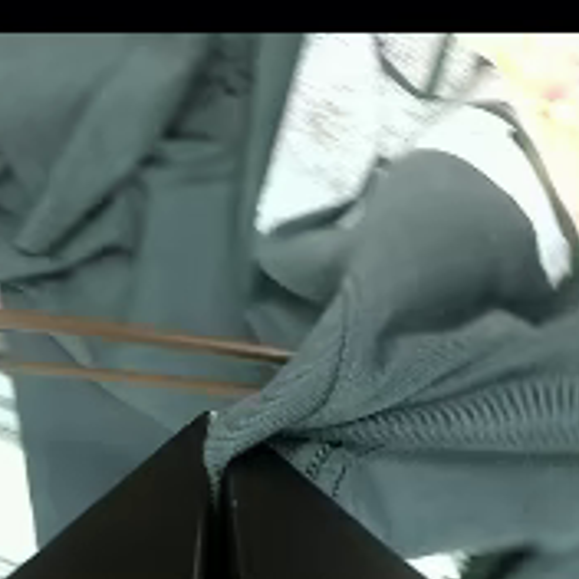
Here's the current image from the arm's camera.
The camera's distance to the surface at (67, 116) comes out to 18.4 inches.
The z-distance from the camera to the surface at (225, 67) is 18.0 inches.
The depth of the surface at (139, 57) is 18.2 inches.
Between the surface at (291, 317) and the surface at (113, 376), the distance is 4.9 inches.
